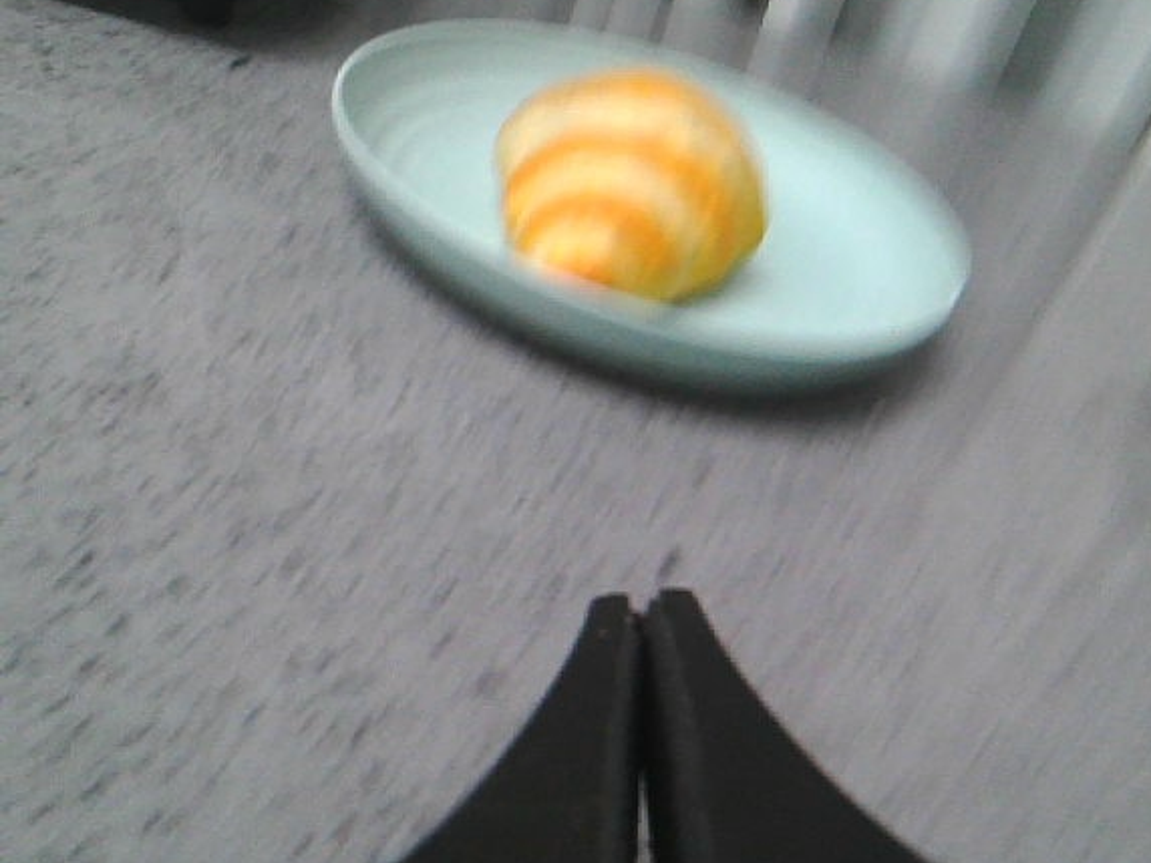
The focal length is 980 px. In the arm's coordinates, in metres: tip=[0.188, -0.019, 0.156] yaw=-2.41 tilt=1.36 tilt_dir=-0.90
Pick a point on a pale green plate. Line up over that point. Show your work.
Pale green plate: at (846, 280)
Going straight down, the gripper lands: below the picture
Gap right in the picture ≈ 0.082 m
Gap up in the picture ≈ 0.222 m
Picture right, in the arm's axes = (cos(yaw), sin(yaw)) = (cos(-2.41), sin(-2.41)) = (-0.744, -0.668)
Picture up, in the arm's axes = (-sin(yaw), cos(yaw)) = (0.668, -0.744)
Move = gap right × picture right + gap up × picture up = 0.082 × (-0.744, -0.668) + 0.222 × (0.668, -0.744) = (0.087, -0.220) m
Goal = tip + move = (0.188, -0.019) + (0.087, -0.220) = (0.275, -0.239) m
Distance to move = √(0.087² + (-0.220)²) = 0.237 m
Lined up before moving (within 0.02 m)? 0.237 ≥ 0.02, so no
